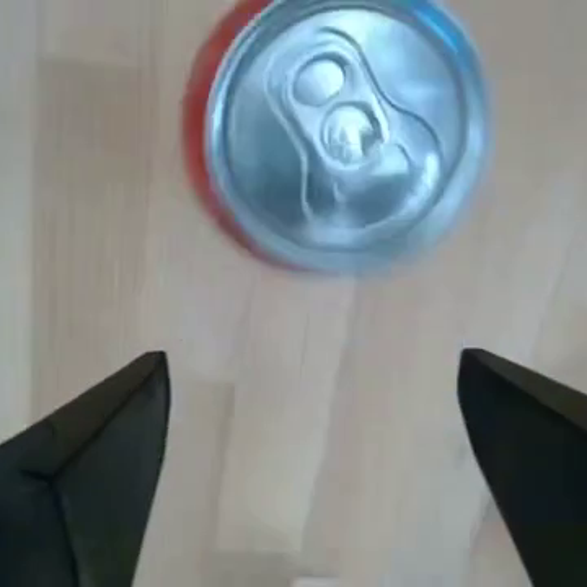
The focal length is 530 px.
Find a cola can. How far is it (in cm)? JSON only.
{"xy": [335, 131], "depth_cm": 20.8}
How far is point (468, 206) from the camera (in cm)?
22.1
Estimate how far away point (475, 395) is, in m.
0.099
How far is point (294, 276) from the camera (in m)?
0.226
